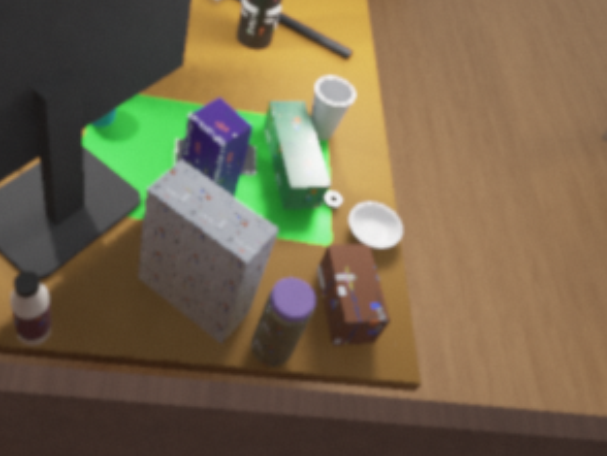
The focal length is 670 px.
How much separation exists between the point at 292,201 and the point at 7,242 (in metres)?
0.440

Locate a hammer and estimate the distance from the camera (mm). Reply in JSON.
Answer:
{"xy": [285, 19], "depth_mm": 1370}

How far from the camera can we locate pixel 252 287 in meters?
0.903

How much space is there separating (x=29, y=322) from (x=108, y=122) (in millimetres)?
413

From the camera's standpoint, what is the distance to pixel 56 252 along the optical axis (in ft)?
3.154

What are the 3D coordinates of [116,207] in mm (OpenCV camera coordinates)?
(-292, -32, 1028)

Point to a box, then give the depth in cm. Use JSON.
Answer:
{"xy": [296, 155], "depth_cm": 110.4}

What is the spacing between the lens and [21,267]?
93.6 cm

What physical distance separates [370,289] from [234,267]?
0.251 meters

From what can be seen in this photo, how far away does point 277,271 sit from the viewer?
3.427ft

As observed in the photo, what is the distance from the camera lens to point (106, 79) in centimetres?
89.3

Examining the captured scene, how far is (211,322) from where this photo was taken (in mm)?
933

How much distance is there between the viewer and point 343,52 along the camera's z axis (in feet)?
4.440

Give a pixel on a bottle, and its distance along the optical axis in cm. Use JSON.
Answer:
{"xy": [29, 308], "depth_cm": 81.6}

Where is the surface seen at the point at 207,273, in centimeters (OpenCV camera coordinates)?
(-12.3, 5.7, 85.2)

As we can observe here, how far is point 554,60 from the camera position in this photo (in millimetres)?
2633

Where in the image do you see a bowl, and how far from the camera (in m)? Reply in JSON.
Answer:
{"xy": [376, 225], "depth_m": 1.136}
